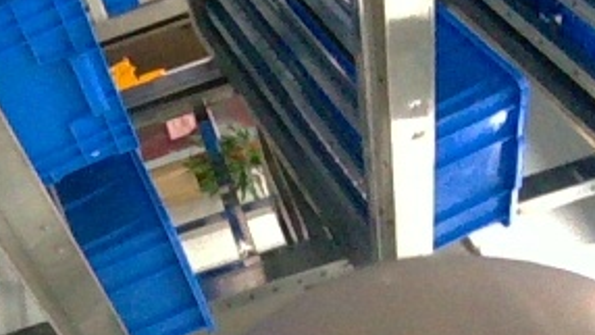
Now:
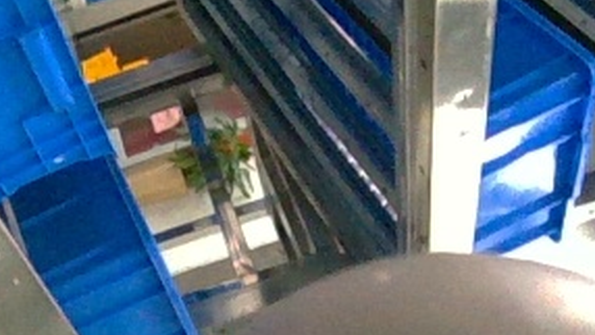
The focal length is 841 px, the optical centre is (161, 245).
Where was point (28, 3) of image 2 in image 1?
[77, 33]
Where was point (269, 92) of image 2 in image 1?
[269, 101]
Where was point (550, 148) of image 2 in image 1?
[492, 148]
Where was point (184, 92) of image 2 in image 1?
[197, 100]
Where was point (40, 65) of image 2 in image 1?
[85, 80]
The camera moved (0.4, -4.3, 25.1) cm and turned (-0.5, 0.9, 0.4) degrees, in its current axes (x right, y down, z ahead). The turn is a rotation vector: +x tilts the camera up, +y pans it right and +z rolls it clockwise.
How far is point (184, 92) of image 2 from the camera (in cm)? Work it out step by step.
Match in image 1: (197, 100)
Lens distortion: small
Corrected for the turn = (197, 100) rotated by (0.5, -0.9, -0.4) degrees = (183, 92)
Parallax in x = 183 − 184 = -1 px, too small to triangulate
Depth by eye ≈ 181.6 cm
